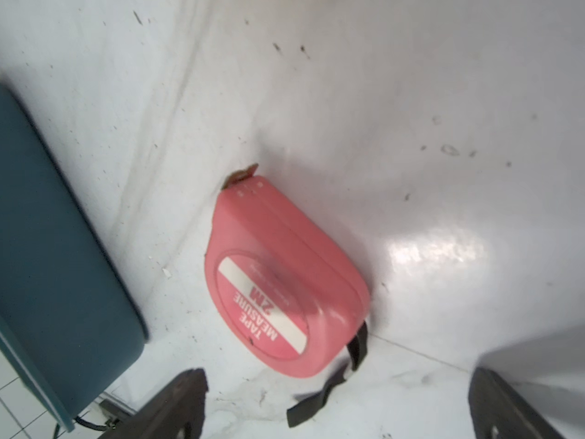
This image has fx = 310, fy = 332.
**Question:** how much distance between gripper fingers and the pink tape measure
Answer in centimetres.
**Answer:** About 3 cm.

